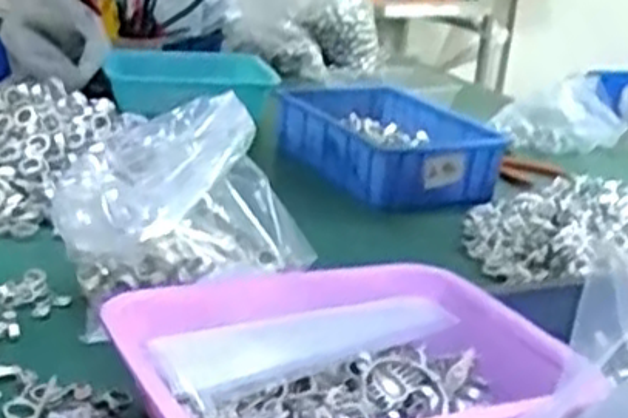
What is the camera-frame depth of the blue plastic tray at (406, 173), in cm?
131.3
